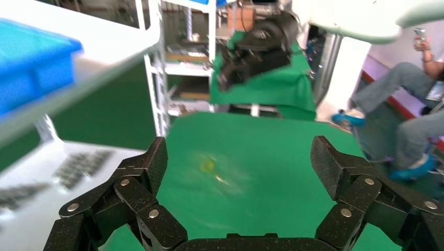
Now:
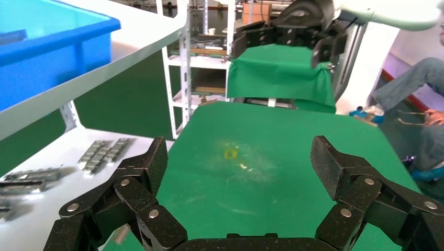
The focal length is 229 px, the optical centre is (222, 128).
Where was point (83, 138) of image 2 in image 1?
[59, 151]
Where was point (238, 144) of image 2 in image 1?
[215, 155]
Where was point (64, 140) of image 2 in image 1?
[38, 154]
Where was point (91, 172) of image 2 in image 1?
[68, 187]
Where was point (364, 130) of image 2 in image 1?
[340, 137]
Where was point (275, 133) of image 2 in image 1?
[253, 143]
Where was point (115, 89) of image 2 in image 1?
[99, 95]
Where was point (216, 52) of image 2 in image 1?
[199, 58]
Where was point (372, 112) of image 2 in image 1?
[353, 114]
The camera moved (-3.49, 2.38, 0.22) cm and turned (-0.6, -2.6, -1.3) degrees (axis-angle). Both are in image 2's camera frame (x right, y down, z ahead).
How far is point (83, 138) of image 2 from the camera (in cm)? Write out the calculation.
Match in image 1: (59, 151)
Lens distortion: small
Corrected for the turn = (59, 151) rotated by (0.6, 2.6, 1.3) degrees = (74, 144)
Parallax in x = 74 − 83 = -9 px, too small to triangulate
Estimated depth ≈ 74.1 cm
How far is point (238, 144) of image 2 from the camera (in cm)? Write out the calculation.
Match in image 1: (215, 155)
Lens distortion: small
Corrected for the turn = (215, 155) rotated by (0.6, 2.6, 1.3) degrees = (225, 153)
Parallax in x = 225 − 238 = -13 px
Pixels from centre = 225 − 222 = 3 px
Depth = (focal length × move right − pixels from centre × move ahead) ÷ parallax = (229 × (-3.49) − 3 × 0.22) ÷ (-13) = (-799.21 − 0.66) ÷ (-13) = -799.87 ÷ (-13) = 61.5 cm
